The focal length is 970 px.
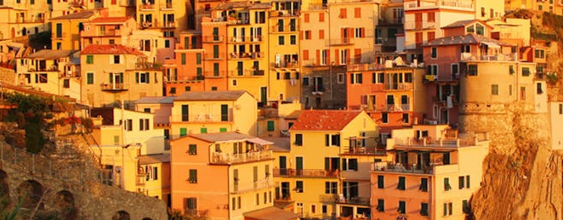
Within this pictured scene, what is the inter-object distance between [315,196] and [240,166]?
20.9 ft

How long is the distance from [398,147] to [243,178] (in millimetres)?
8928

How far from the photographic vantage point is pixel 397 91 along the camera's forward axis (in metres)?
59.5

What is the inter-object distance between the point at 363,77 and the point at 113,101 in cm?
1718

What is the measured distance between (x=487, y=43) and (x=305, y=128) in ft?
38.8

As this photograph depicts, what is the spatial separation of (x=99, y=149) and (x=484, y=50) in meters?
23.0

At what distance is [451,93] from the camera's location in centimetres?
5806

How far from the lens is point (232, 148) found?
173 ft

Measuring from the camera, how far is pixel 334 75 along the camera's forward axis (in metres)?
67.1

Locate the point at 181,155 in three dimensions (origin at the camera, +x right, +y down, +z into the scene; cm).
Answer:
(-533, 246, 5227)

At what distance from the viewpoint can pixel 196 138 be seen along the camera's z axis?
2035 inches

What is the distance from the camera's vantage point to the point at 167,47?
75.2 meters

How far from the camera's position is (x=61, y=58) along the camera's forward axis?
6928cm

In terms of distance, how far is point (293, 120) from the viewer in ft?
207

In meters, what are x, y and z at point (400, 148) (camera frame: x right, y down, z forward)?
(6.67, 2.14, 54.06)

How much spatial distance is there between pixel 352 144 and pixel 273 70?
14.2 m

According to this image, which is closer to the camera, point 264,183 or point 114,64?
point 264,183

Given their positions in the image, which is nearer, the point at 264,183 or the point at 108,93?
the point at 264,183

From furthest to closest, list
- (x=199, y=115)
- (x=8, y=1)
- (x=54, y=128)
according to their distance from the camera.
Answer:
(x=8, y=1) > (x=199, y=115) > (x=54, y=128)

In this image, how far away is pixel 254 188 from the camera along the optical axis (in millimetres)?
53027

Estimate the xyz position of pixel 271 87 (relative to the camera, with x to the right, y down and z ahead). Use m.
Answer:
(-0.69, -1.62, 69.06)

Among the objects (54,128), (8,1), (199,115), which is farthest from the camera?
(8,1)

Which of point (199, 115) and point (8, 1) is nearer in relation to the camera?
point (199, 115)
